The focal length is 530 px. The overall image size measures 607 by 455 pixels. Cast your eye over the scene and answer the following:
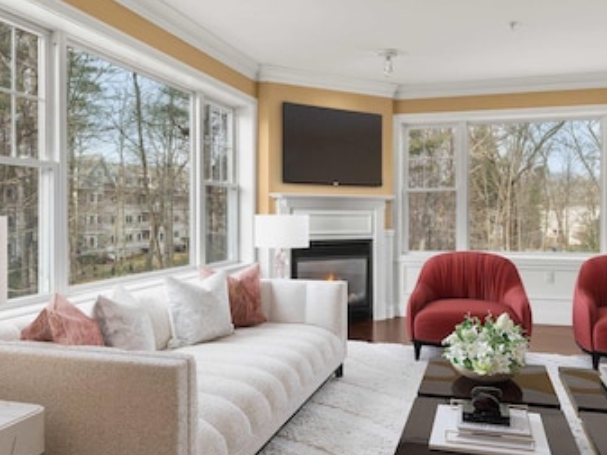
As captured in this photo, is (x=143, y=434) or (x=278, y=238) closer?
(x=143, y=434)

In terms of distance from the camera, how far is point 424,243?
6188 millimetres

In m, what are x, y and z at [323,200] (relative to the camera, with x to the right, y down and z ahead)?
(0.23, -0.28, 5.63)

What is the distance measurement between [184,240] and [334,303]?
1531 millimetres

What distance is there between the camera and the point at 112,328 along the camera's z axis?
2.57 metres

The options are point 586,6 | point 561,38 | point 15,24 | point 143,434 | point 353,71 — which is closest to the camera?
point 143,434

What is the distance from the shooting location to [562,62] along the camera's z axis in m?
4.99

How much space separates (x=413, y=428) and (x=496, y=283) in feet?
8.84

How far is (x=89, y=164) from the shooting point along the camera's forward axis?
138 inches

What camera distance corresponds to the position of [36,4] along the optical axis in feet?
9.53

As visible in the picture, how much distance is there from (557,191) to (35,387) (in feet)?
17.7

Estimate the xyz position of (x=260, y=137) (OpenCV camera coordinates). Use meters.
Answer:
(-0.42, -0.92, 5.47)

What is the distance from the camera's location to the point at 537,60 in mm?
4955

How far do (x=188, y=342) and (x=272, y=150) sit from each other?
2.76m

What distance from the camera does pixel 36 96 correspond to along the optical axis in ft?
10.4

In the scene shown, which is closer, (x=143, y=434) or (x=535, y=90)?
(x=143, y=434)

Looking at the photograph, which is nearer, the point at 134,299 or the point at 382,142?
the point at 134,299

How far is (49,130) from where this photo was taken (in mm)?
3204

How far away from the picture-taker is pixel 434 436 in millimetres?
1908

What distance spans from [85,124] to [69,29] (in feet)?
1.89

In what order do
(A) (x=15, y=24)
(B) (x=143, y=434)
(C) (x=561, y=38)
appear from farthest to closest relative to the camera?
(C) (x=561, y=38)
(A) (x=15, y=24)
(B) (x=143, y=434)

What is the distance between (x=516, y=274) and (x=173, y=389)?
3.40 metres

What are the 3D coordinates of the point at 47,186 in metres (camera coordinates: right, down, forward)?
(-1.46, -0.24, 3.18)
